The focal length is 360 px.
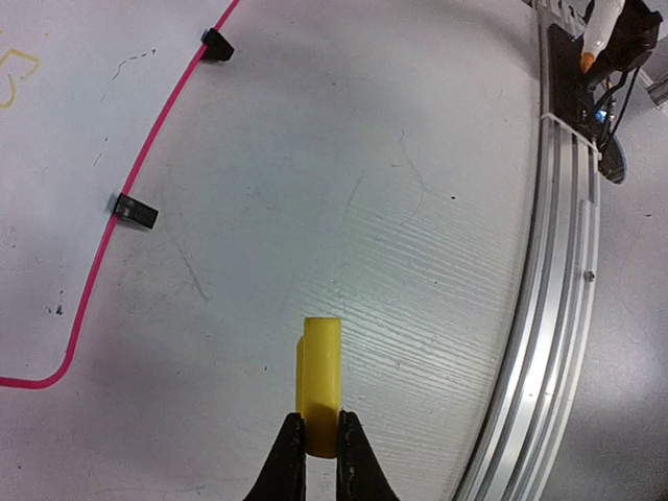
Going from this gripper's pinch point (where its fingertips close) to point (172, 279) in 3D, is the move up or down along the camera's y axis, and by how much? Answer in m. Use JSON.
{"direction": "up", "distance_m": 0.028}

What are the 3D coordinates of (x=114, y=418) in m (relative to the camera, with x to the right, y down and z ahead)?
(-0.146, 0.120, 0.196)

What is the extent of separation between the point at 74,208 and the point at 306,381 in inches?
7.00

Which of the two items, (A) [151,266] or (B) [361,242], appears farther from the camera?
(B) [361,242]

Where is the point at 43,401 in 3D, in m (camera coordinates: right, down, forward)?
(-0.206, 0.115, 0.186)

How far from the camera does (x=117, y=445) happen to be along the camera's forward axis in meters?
0.192

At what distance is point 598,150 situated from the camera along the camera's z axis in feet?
1.111

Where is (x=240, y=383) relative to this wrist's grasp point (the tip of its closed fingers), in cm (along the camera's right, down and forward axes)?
(-5.7, 4.1, 12.7)

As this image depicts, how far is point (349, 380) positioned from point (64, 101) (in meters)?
0.252

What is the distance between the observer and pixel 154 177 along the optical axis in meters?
0.240

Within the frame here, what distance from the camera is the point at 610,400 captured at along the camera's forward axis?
0.261 meters

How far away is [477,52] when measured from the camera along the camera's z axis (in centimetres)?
34.2

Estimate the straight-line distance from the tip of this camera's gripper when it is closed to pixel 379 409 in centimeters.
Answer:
16.0

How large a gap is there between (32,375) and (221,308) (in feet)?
0.445

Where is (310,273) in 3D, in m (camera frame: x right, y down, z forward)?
(-0.010, 0.021, 0.247)

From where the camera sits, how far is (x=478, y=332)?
263 millimetres

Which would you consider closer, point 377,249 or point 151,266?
point 151,266

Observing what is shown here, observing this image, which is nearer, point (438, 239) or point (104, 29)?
point (104, 29)

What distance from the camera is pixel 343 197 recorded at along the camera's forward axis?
265mm

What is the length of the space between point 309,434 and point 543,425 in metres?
0.277

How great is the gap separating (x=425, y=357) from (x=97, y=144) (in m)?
0.267

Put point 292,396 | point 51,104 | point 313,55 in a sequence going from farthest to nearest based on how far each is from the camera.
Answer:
point 313,55, point 292,396, point 51,104

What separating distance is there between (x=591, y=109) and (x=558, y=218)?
18.7 cm

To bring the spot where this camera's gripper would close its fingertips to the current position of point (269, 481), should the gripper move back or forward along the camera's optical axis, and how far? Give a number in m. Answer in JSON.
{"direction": "back", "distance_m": 0.034}

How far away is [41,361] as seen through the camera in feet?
0.523

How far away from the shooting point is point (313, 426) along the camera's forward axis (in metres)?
0.083

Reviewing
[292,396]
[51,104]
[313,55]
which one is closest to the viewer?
[51,104]
